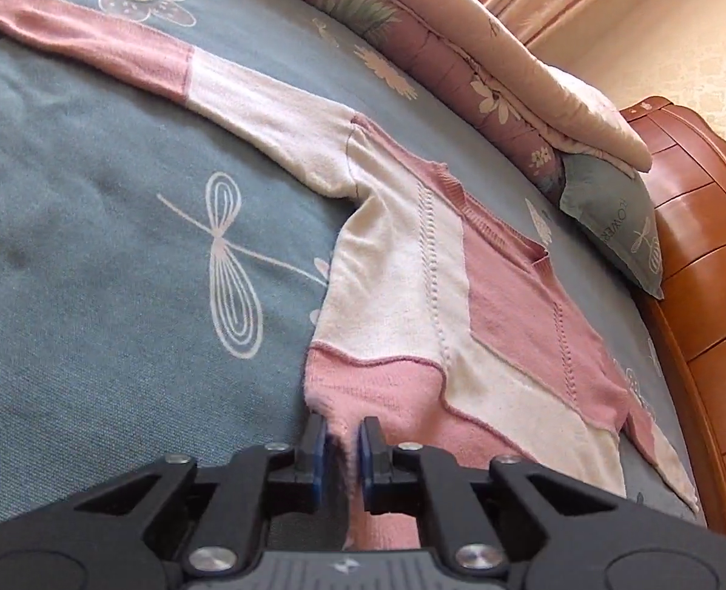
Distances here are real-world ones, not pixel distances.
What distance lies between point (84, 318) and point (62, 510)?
145mm

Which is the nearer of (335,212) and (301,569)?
(301,569)

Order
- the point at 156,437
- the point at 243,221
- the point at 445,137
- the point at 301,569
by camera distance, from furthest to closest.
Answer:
the point at 445,137 → the point at 243,221 → the point at 156,437 → the point at 301,569

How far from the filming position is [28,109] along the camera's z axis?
213 millimetres

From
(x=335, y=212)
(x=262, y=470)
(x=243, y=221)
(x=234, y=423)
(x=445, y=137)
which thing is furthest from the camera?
(x=445, y=137)

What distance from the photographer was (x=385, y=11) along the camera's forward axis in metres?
0.792

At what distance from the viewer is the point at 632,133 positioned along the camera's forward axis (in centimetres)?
98.0

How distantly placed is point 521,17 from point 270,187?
2.370 metres

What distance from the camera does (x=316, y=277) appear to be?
1.001ft

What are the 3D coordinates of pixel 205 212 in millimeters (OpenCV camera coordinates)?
(-97, -52, 267)

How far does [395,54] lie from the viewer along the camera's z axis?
2.765 feet

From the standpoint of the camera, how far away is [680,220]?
3.618 ft

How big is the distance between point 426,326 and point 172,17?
1.384 feet

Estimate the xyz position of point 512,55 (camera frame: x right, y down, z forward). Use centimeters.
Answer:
(32.9, -52.6, 85.5)

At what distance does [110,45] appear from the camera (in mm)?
280

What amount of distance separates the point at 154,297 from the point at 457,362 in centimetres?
23.1

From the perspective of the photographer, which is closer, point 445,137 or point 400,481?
point 400,481

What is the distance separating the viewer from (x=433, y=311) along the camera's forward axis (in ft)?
1.207

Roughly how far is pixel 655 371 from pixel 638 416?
0.362 m

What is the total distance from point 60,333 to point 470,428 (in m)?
0.266

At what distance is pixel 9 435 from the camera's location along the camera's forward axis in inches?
5.18

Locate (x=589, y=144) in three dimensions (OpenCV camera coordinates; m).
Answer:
(0.567, -0.383, 0.990)

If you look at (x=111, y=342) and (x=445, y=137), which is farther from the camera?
(x=445, y=137)
